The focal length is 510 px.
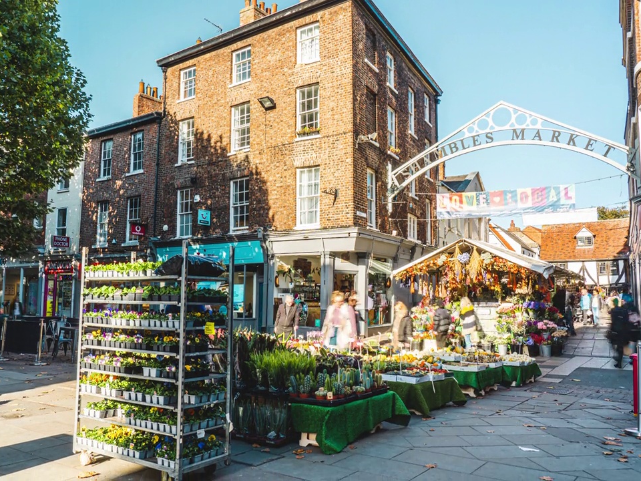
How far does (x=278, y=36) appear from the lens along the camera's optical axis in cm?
2025

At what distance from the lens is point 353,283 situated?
1887 cm

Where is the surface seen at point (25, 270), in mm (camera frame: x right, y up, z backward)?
(-17413, -1753, -30213)

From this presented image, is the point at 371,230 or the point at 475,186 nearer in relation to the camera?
the point at 371,230

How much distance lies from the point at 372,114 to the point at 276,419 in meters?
15.5

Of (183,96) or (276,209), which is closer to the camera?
(276,209)

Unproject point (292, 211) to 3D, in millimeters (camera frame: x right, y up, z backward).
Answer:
(-1033, 1089, -19070)

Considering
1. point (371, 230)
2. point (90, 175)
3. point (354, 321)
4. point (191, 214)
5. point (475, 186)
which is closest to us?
point (354, 321)

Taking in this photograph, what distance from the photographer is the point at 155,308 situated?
20.9ft

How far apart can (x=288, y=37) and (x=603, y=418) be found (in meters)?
17.1

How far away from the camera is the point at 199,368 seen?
224 inches

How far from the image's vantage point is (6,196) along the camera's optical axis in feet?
52.0

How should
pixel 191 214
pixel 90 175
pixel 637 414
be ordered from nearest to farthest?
pixel 637 414, pixel 191 214, pixel 90 175

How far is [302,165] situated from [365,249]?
3937 mm

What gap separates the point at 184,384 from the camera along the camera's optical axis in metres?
5.60

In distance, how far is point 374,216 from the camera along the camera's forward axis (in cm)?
1953

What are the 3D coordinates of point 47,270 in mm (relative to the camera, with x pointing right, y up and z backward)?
(-14507, -1575, -27131)

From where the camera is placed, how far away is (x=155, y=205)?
2344cm

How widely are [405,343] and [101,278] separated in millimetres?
8008

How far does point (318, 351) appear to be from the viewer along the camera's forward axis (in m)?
8.34

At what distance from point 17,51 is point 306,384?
1336 centimetres

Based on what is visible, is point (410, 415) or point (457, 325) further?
point (457, 325)

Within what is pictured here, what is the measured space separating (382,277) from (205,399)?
15284mm
